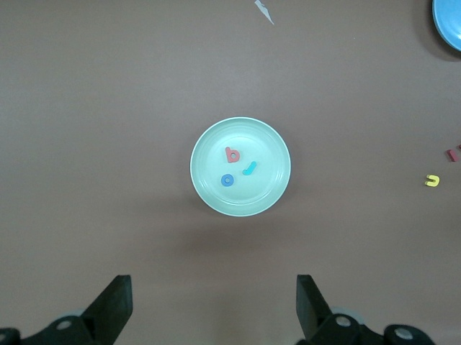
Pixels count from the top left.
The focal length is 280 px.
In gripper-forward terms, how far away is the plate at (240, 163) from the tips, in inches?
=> 16.1 inches
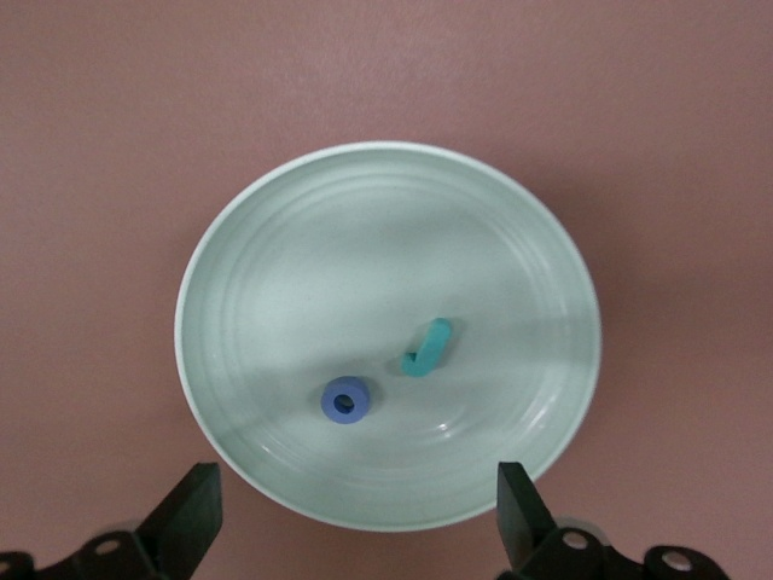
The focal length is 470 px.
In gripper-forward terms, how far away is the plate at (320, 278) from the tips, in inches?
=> 2.7 inches
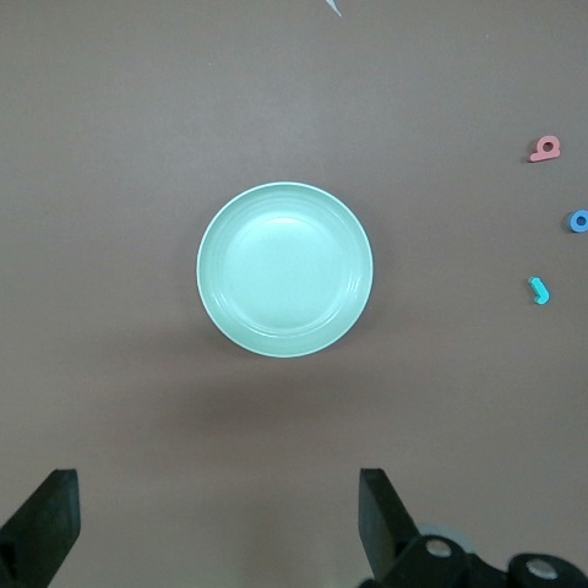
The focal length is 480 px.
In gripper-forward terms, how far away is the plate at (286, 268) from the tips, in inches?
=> 15.5 inches
